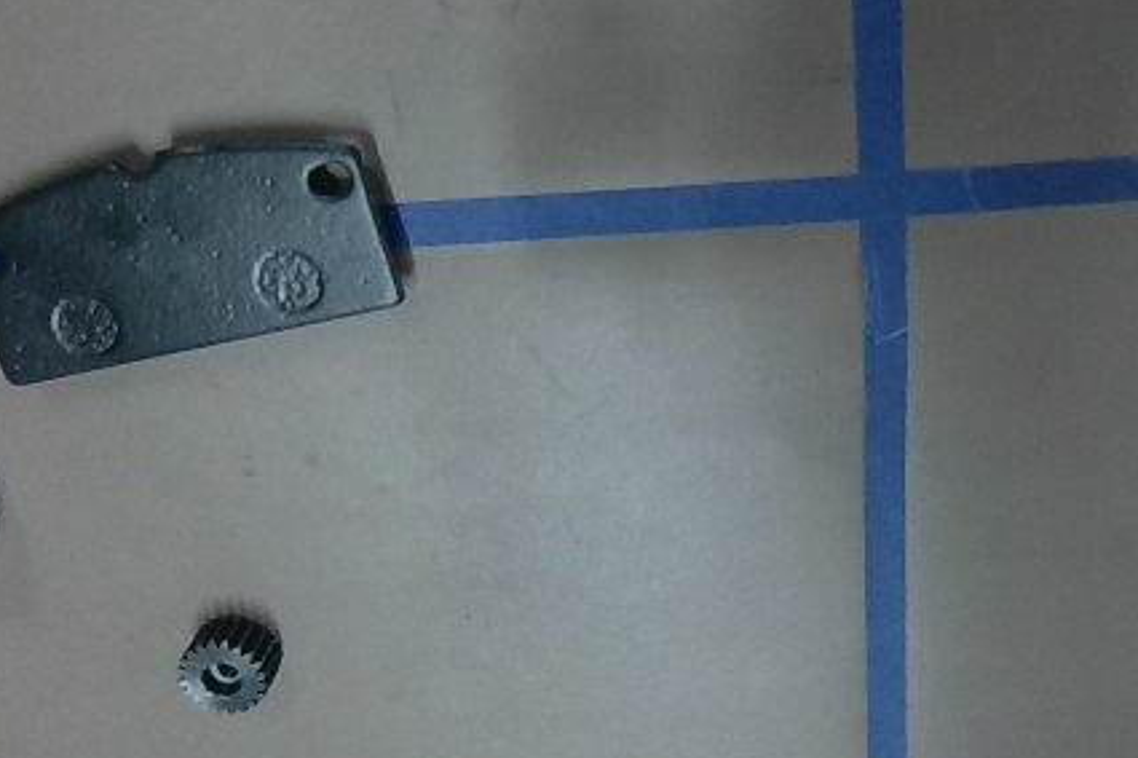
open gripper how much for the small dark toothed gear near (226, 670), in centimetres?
2 cm
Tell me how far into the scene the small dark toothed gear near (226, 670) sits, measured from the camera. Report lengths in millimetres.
304 mm
